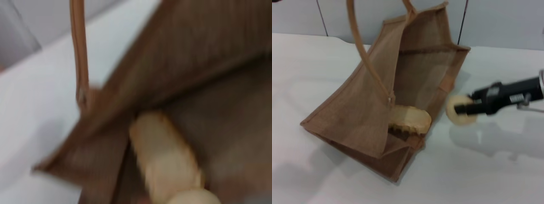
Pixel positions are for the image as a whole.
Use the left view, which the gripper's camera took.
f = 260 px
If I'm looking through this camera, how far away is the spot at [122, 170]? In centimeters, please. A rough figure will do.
34 cm.
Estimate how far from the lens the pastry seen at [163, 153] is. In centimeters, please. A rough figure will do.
31 cm.
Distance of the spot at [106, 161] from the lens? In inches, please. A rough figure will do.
13 in.
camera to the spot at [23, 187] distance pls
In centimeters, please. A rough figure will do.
41 cm.
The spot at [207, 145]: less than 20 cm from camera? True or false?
False.
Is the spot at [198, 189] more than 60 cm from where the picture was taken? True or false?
False.
